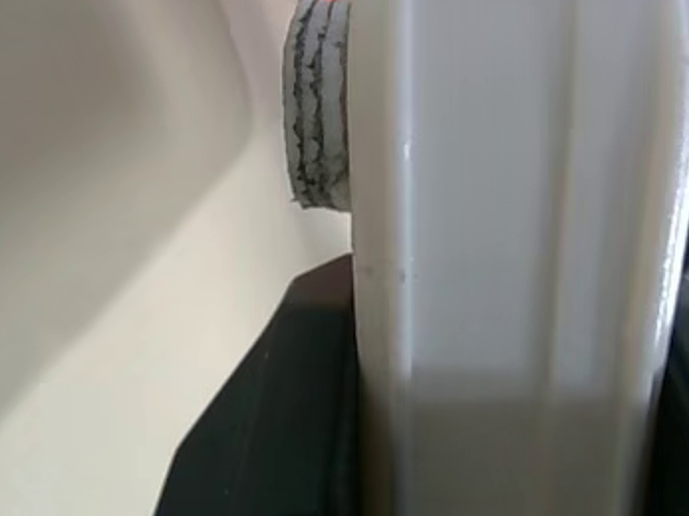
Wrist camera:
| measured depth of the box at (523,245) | 6.3 centimeters |
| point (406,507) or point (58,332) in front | Point (406,507) |
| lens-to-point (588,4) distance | 6.1 centimeters |
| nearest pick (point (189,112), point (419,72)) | Point (419,72) |
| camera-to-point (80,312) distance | 14.3 centimeters |
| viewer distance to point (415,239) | 6.4 centimeters |
